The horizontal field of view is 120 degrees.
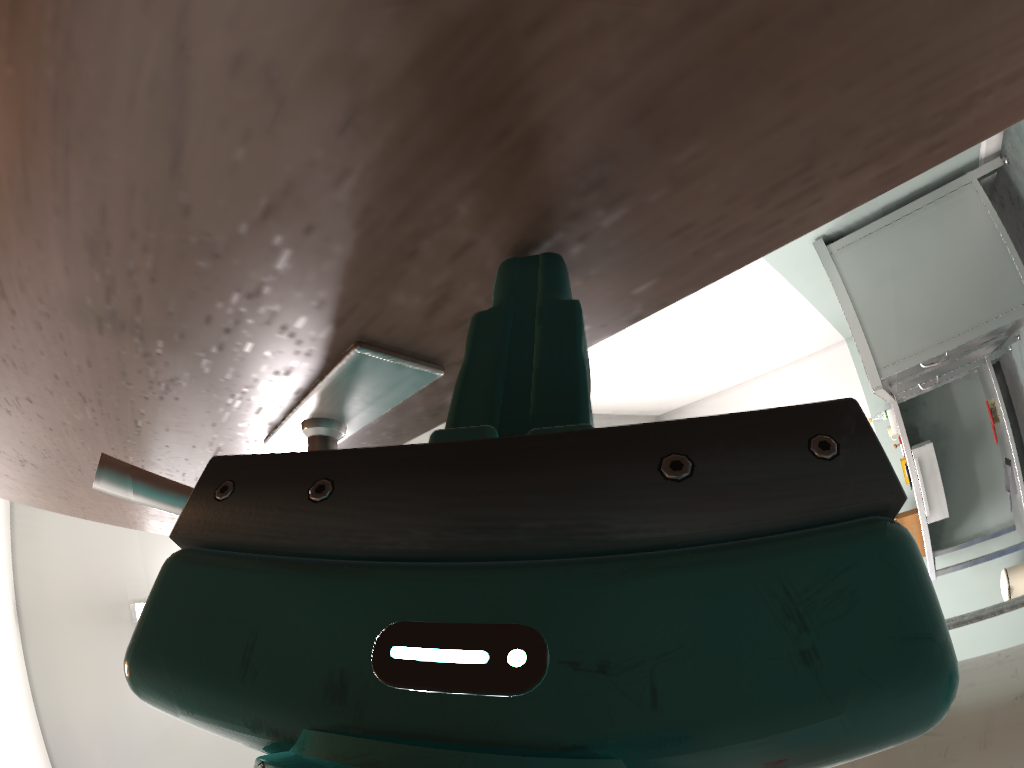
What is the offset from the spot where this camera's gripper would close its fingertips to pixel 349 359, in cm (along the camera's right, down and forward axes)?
(-7.2, 2.2, 3.7)

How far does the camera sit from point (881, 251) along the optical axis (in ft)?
4.461

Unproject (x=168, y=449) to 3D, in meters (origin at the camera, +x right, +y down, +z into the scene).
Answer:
(-0.255, 0.049, 0.300)

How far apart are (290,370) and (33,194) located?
0.434 feet

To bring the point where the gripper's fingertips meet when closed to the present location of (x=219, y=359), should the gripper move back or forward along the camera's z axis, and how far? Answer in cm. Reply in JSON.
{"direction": "forward", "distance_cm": 3.7}

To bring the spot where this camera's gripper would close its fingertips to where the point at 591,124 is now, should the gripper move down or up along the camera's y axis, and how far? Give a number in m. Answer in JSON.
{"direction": "up", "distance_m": 0.028}

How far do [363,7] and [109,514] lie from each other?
3.082 feet

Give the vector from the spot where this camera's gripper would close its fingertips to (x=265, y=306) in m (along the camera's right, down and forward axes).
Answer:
(-0.094, 0.004, 0.006)

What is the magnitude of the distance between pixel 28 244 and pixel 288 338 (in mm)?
110

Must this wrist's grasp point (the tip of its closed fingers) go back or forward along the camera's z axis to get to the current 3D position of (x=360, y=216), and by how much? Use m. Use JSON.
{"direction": "back", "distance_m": 0.027}

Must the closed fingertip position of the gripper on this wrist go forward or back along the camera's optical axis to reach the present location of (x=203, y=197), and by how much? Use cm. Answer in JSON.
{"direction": "back", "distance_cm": 4.3}

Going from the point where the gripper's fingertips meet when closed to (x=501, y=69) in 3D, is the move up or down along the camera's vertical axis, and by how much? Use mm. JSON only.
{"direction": "up", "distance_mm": 33}

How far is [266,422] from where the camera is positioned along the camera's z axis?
0.258 m

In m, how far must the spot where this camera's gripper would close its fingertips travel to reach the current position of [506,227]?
0.023

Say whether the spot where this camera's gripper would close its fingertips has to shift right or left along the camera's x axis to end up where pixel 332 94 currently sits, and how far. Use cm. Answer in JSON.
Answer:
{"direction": "left", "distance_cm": 4.5}

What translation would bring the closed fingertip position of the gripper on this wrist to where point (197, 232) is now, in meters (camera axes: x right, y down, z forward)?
(-0.099, -0.013, -0.032)

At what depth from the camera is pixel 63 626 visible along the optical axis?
3.600 feet

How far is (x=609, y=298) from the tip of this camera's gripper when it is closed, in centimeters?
3.2

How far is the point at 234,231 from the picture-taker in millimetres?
120

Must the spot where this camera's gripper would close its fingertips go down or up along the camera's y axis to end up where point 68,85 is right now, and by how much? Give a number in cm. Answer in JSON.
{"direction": "up", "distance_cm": 3.6}
